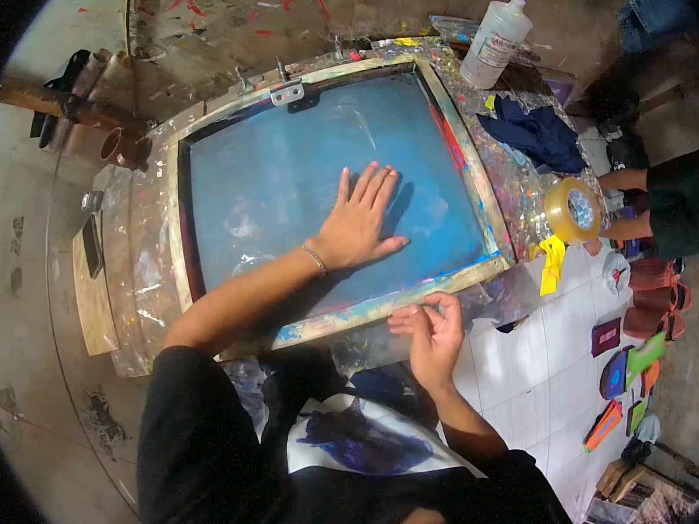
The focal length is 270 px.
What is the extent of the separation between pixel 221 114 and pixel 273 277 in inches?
13.90

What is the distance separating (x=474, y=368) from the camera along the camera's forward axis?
3.386 ft

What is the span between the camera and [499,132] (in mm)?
420

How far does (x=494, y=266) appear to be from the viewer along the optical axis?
36.7 cm

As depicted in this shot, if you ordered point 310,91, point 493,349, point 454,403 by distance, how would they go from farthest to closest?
point 493,349, point 310,91, point 454,403

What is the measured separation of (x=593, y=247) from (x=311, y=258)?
1.52 metres

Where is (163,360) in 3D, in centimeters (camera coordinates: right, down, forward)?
(-21.6, 11.2, 23.8)

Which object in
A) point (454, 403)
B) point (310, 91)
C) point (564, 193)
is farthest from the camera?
point (310, 91)

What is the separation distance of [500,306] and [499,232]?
0.13 meters

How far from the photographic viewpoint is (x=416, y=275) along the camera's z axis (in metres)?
0.41

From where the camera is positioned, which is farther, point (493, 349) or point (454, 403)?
point (493, 349)

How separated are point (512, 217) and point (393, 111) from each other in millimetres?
292

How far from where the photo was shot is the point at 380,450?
238mm

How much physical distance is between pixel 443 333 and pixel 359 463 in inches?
7.25

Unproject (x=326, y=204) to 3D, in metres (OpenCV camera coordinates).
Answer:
(-0.038, -0.093, 0.427)

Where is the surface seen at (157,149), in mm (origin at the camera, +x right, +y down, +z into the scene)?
(-457, -260, 468)

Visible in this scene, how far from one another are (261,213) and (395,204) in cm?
22.4

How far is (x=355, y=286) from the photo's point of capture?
0.41 metres

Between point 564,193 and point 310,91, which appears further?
point 310,91

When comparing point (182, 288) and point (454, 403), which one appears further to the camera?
point (182, 288)

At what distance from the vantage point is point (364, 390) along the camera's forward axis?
0.42 meters

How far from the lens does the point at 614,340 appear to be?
0.98 meters

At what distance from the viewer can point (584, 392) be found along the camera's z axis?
97.2cm
